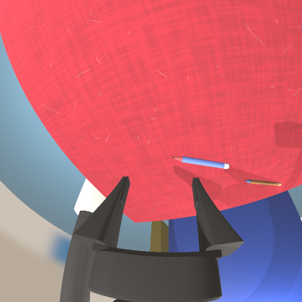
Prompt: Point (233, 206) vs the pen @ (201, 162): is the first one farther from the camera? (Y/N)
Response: Y.

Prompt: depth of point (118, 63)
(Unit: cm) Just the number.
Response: 13.0

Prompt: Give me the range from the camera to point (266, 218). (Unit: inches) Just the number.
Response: 18.0

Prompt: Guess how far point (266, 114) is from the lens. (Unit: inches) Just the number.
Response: 5.6

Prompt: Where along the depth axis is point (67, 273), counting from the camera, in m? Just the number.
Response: 0.187

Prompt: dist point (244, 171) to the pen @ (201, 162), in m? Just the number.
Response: 0.088

